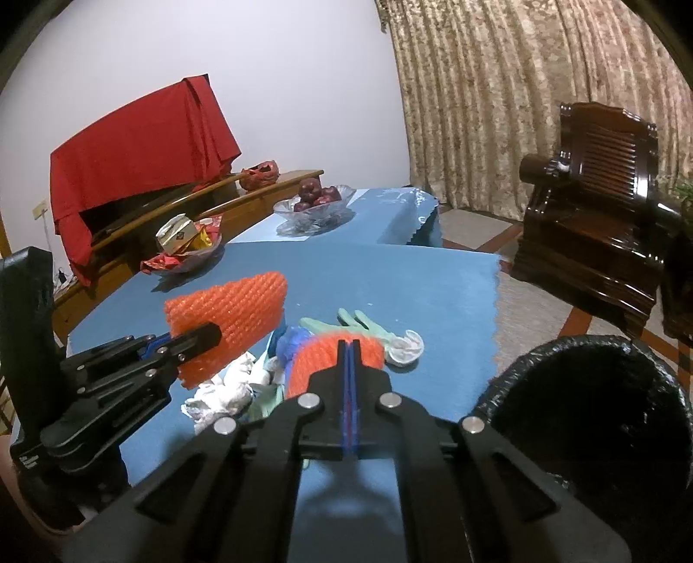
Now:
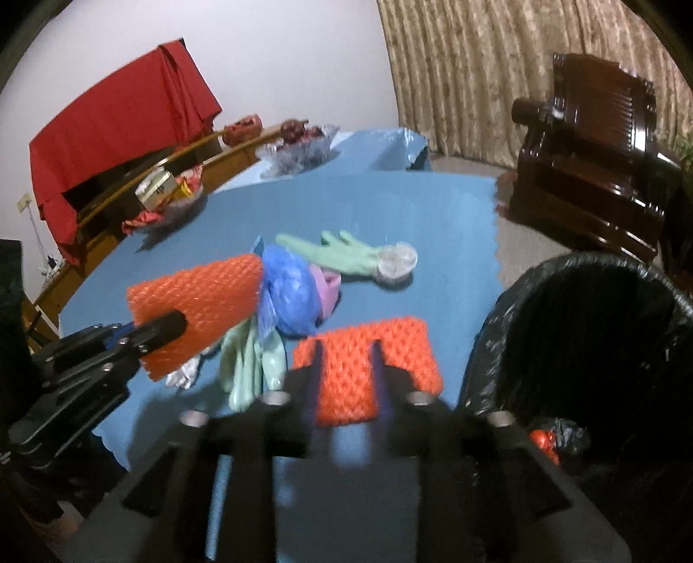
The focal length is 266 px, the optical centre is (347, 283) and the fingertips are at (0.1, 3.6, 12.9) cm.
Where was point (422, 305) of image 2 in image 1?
[425, 389]
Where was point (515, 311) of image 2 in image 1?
[501, 398]
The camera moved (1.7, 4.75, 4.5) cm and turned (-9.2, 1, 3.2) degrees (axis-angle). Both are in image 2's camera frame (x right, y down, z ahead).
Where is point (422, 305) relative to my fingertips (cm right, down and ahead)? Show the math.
Same point in image 1: (425, 389)
Lens distortion: too large to triangulate
Estimated depth ~ 25.7 cm
Right of the camera ~ 7.4 cm
Down from the camera ~ 2.2 cm
Offset = (right, down, depth) - fingertips = (7.4, 2.2, 25.7) - (0.1, 3.6, 12.9) = (7.3, -1.4, 12.8) cm
Between the fingers? no
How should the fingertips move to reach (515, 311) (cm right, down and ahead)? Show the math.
Same point in image 1: (501, 398)
Lens distortion: too large to triangulate
Estimated depth ~ 18.5 cm
Right of the camera ~ 13.7 cm
Down from the camera ~ 2.2 cm
Offset = (right, down, depth) - fingertips = (13.7, 2.2, 18.5) - (0.1, 3.6, 12.9) = (13.6, -1.4, 5.6) cm
Between the fingers? no
